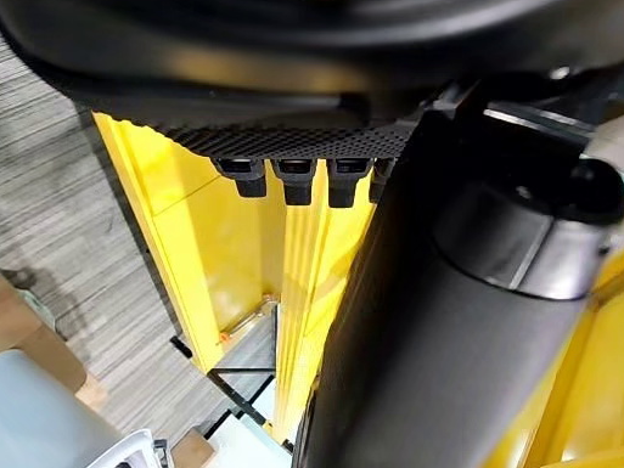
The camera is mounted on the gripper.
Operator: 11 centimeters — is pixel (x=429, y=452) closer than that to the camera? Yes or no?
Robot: yes
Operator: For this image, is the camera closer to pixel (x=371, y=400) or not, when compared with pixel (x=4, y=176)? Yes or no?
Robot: yes
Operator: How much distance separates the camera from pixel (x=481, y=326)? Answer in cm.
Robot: The camera is 5.4 centimeters from pixel (x=481, y=326).
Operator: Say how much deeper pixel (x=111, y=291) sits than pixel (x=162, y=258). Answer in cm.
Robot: Just about 20.6 centimeters.
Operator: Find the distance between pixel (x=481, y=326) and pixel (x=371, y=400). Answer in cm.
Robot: Approximately 2.5 centimeters.
